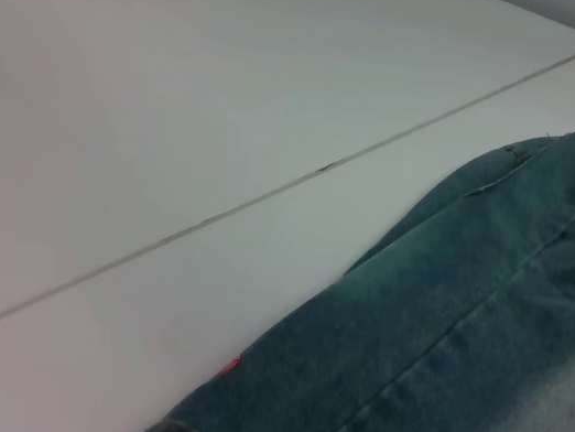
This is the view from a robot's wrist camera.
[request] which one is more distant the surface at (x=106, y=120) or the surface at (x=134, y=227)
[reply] The surface at (x=106, y=120)
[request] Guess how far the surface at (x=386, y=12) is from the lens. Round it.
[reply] 79 centimetres
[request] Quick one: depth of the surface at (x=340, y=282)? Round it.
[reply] 36 centimetres
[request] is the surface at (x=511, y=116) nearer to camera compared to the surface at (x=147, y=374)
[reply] No
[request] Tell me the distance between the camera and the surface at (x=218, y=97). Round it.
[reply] 58 centimetres
